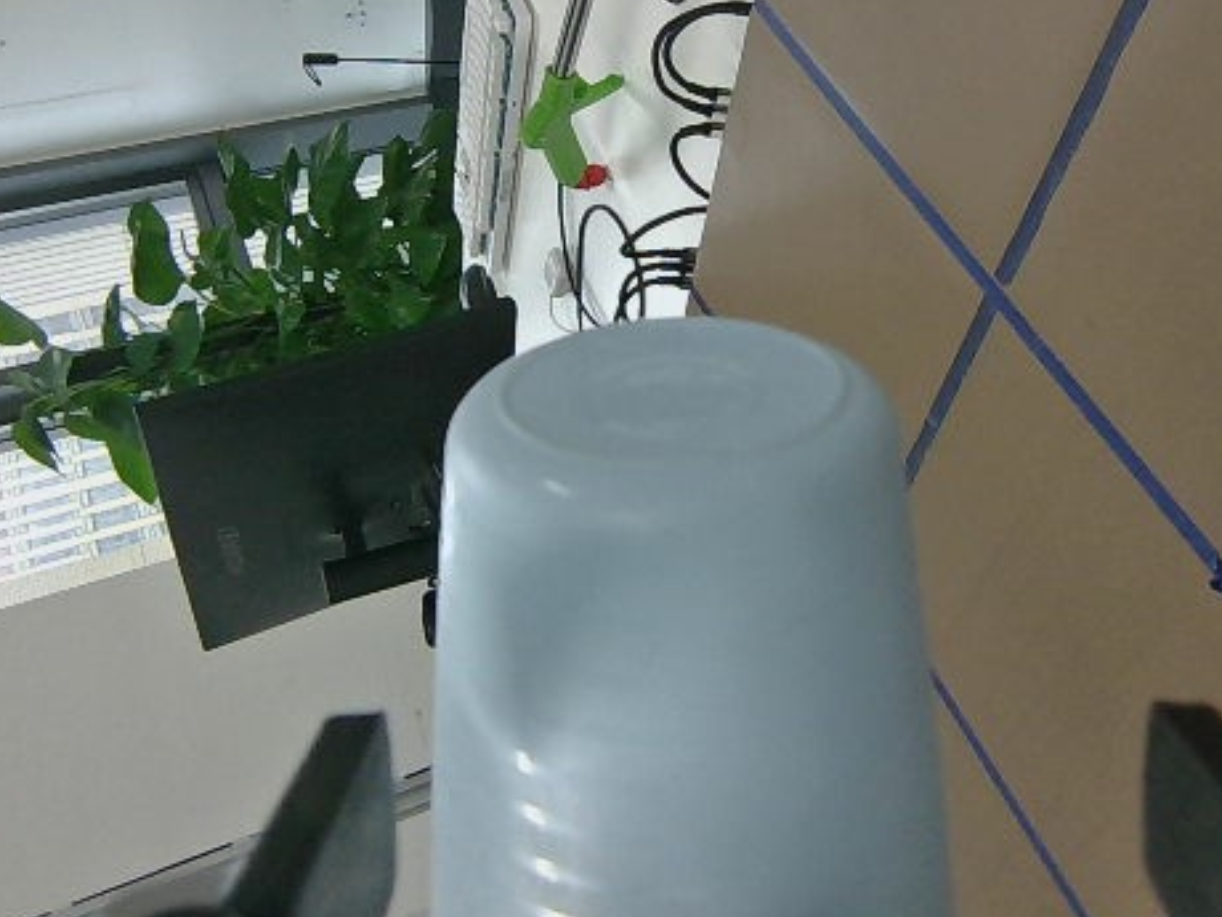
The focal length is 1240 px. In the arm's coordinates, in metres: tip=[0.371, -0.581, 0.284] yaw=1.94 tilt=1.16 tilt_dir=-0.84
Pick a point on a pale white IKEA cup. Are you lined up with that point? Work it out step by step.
Pale white IKEA cup: pixel (684, 734)
Spot straight below the gripper: (760, 734)
Error right in the image ≈ 0.007 m, ignoring height (the point only appears left of the landing spot because of the viewpoint)
Error up in the image ≈ 0.012 m
Image right, in the arm's axes = (cos(yaw), sin(yaw)) = (cos(1.94), sin(1.94)) = (-0.361, 0.933)
Image up, in the arm's axes = (-sin(yaw), cos(yaw)) = (-0.933, -0.361)
Move = error right × image right + error up × image up = 0.007 × (-0.361, 0.933) + 0.012 × (-0.933, -0.361) = (-0.014, 0.002) m
Goal = tip + move = (0.371, -0.581) + (-0.014, 0.002) = (0.357, -0.579) m
Length of the move = √((-0.014)² + 0.002²) = 0.014 m
Lined up (within 0.02 m)? 0.014 < 0.02, so yes
